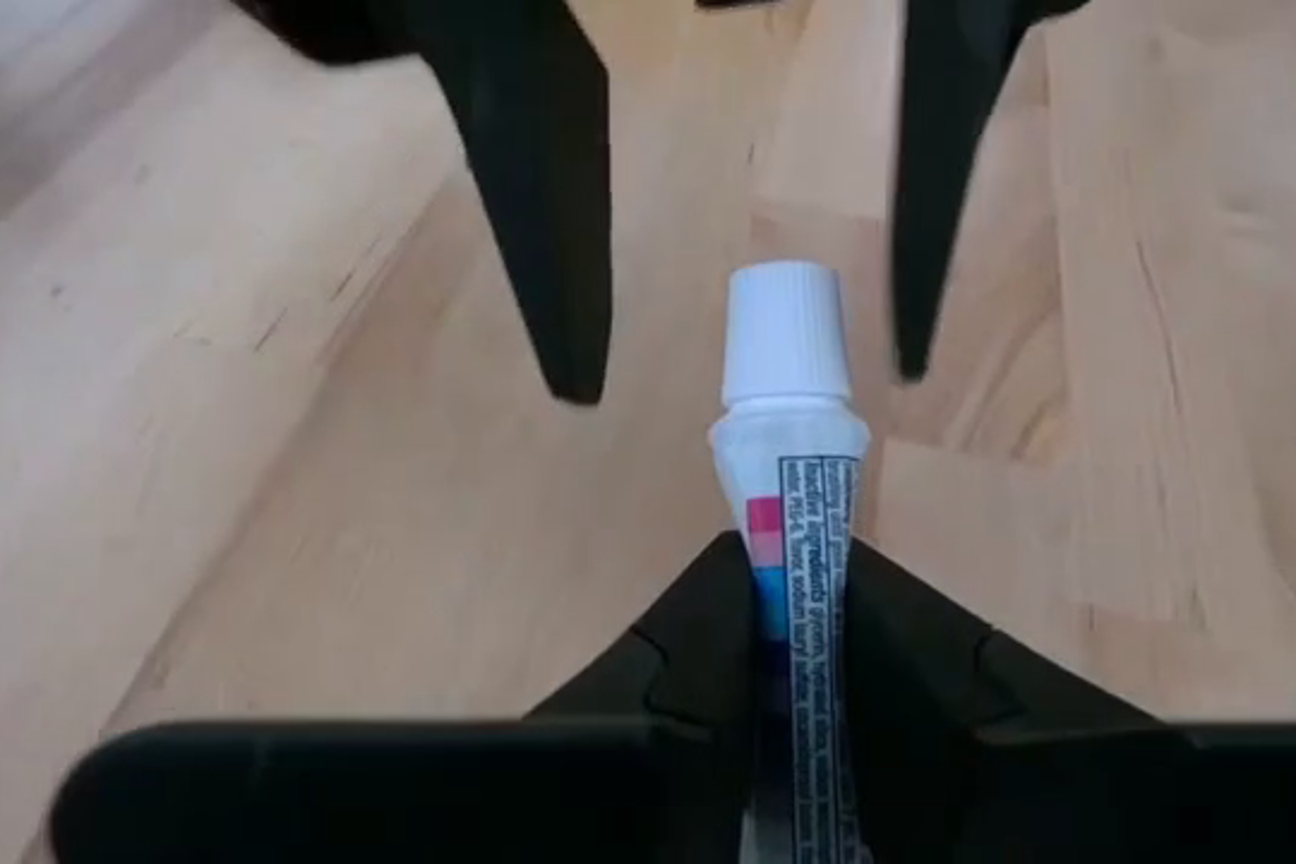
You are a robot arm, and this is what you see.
Input: Tell me how wide the white cap located at (786, 349) is.
Output: 1.5 centimetres
Input: What's the z-distance of the small white toothpaste tube located at (790, 433) from the camera?
Output: 9.5 centimetres
Input: Depth to the white cap located at (786, 349), please.
Output: 10.0 centimetres
